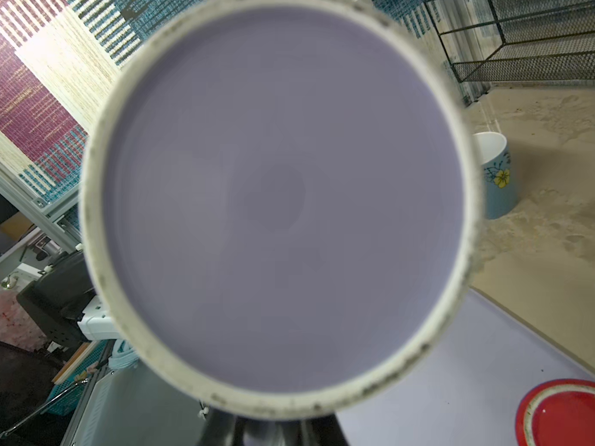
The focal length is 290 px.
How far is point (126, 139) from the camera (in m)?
0.053
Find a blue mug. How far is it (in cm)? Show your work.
Location: (491, 142)
Edge pixels: (490, 131), (502, 215)
Size in pixels = sqrt((502 - 490)^2 + (215 - 131)^2) = 85 px
True size: about 11.6 cm
Depth = focal length * true size / size in pixels = 290 * 11.6 / 85 = 39.6 cm
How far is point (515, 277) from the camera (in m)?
0.362
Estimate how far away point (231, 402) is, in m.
0.051
